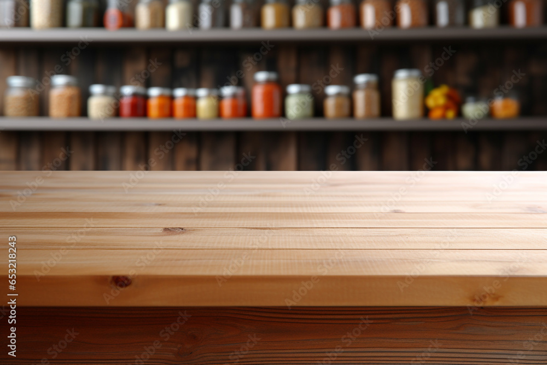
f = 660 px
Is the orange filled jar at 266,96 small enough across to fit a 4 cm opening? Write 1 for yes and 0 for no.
0
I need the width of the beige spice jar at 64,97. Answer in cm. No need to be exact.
10 cm.
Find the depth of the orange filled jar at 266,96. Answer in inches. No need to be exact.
78 in.
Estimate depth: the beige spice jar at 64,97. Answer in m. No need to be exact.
2.00 m.
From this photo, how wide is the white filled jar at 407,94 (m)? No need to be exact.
0.09 m.
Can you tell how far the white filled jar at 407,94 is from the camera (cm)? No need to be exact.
197 cm.
